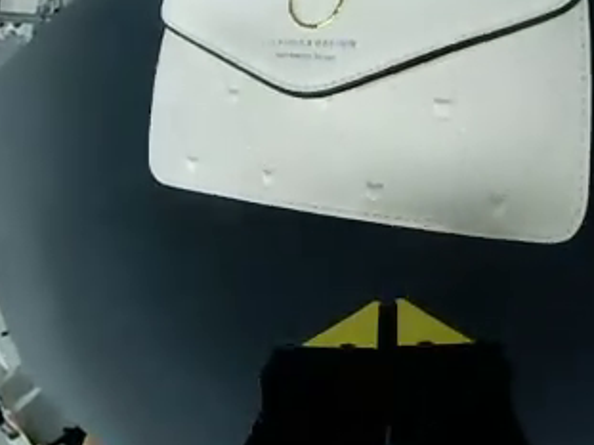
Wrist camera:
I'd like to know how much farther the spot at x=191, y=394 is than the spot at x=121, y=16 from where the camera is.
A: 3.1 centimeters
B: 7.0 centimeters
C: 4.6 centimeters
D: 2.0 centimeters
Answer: B
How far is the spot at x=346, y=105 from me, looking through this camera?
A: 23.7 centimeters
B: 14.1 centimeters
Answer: B
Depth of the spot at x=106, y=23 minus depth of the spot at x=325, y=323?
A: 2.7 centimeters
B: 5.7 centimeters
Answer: B
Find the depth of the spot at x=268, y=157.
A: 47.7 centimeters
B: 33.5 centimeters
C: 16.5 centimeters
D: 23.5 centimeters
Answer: C
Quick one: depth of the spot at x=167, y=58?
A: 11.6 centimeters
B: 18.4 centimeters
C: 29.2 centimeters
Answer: B
